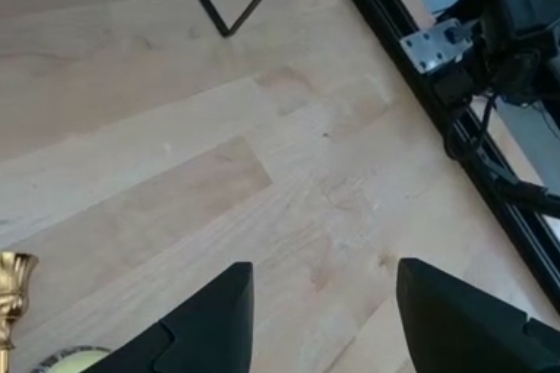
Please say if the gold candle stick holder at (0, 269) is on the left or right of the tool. left
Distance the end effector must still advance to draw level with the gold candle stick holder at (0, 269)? ~10.7 centimetres
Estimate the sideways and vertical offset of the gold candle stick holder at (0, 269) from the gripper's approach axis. left 14.7 centimetres, then down 5.9 centimetres
